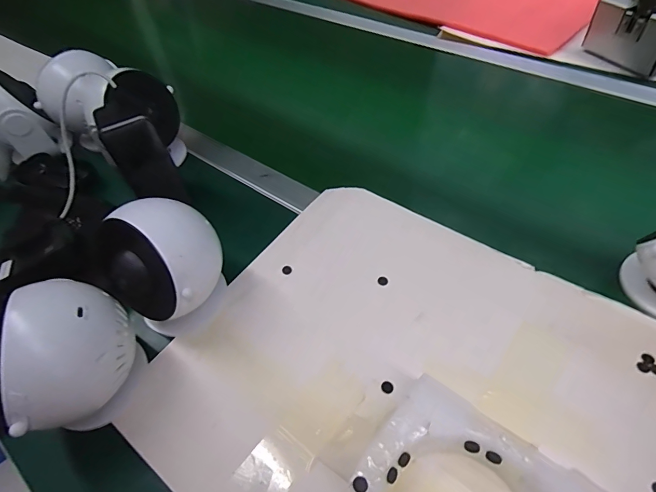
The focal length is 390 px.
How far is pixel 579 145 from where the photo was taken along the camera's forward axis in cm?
101.2

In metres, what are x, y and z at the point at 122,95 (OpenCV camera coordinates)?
(-0.231, -0.169, 0.443)

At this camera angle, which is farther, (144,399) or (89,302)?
(144,399)

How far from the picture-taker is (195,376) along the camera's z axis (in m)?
0.350

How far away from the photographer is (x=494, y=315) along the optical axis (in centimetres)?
37.1

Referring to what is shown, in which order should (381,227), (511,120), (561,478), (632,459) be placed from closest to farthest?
(561,478), (632,459), (381,227), (511,120)

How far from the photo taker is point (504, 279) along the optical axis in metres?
0.393

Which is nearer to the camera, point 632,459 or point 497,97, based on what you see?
point 632,459

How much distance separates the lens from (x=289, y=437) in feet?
1.046

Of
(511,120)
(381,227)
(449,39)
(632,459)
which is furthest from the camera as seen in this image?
(511,120)

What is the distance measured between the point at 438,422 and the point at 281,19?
1868mm

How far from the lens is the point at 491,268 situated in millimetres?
402

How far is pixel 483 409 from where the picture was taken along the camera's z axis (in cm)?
31.8

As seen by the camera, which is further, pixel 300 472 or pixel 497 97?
pixel 497 97

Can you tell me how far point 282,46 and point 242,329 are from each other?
1764 millimetres

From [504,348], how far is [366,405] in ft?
0.437

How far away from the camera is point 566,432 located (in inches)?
11.78

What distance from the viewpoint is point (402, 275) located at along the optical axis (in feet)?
1.329

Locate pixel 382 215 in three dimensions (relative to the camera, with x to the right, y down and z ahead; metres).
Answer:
(0.061, -0.035, 0.444)

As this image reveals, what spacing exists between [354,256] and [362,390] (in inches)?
5.61

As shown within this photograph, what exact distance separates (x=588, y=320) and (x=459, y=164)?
971 millimetres

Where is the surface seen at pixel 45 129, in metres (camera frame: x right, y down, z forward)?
(-0.376, -0.155, 0.525)

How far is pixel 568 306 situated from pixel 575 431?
0.111 metres
